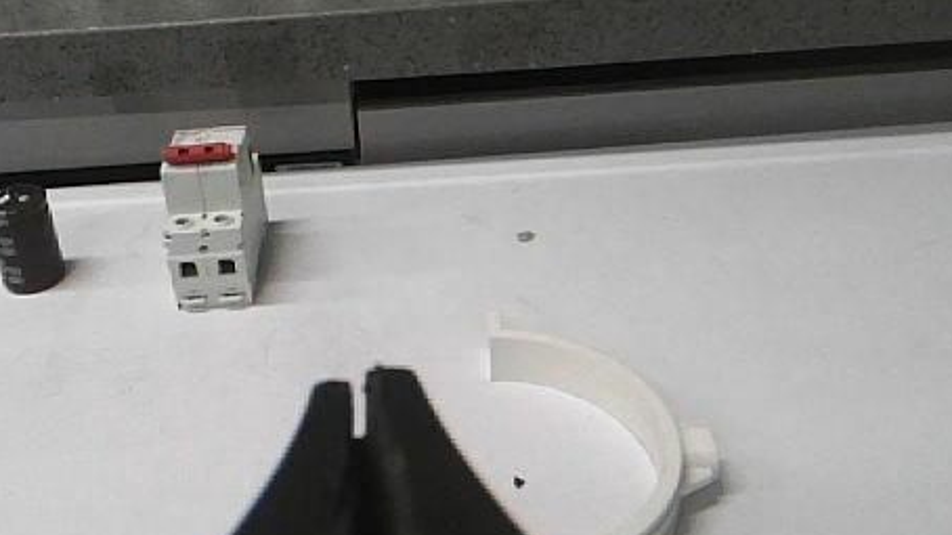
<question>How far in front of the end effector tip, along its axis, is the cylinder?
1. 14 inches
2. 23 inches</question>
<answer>1.</answer>
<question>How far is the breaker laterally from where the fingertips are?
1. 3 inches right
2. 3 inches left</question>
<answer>2.</answer>
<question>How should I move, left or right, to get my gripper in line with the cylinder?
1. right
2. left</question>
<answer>2.</answer>
